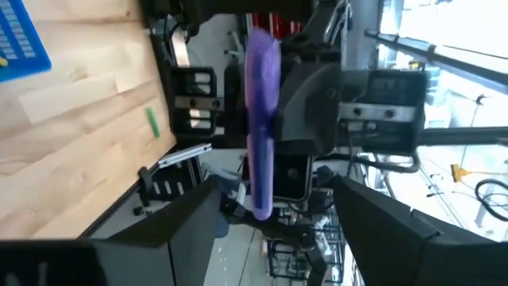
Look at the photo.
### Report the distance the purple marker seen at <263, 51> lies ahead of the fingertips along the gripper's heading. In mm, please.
6 millimetres.

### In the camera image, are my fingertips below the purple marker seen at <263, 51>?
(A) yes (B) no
(A)

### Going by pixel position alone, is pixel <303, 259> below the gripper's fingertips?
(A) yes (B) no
(A)

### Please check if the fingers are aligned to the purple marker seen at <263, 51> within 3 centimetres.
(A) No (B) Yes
(A)

